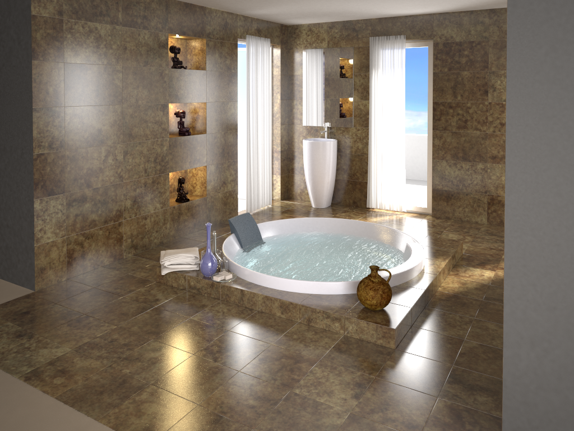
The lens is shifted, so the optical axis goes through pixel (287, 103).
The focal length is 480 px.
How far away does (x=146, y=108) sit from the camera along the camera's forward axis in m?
4.71

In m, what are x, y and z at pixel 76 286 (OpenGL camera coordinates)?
(-1.68, -1.45, -3.86)

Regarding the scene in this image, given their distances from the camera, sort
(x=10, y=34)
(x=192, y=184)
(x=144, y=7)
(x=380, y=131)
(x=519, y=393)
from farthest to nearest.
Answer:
1. (x=380, y=131)
2. (x=192, y=184)
3. (x=144, y=7)
4. (x=10, y=34)
5. (x=519, y=393)

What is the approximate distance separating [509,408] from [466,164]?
3.95 m

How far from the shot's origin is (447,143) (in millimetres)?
5856

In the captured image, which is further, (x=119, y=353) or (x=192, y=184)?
(x=192, y=184)

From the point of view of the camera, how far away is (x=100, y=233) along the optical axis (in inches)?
168

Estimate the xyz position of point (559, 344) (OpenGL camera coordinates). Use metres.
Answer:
(1.08, -0.96, -1.92)

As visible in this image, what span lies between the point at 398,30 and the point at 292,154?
2.30m

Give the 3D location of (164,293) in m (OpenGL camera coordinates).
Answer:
(-0.94, -1.46, -3.72)

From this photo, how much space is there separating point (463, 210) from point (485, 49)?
1.92 meters

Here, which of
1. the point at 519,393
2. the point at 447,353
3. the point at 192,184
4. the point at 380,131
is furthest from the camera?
the point at 380,131

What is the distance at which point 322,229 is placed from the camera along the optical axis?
5075 millimetres

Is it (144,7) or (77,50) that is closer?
(77,50)

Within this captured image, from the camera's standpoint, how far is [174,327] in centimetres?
319

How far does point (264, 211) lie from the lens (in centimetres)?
624

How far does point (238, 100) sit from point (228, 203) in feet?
5.74

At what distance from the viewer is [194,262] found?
12.8ft

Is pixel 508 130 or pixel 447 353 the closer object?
pixel 508 130

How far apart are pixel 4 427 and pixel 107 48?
2.89 meters

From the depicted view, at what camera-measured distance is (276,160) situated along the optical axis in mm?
6885

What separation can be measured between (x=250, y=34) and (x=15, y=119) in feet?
10.0

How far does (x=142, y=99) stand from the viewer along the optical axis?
15.3ft
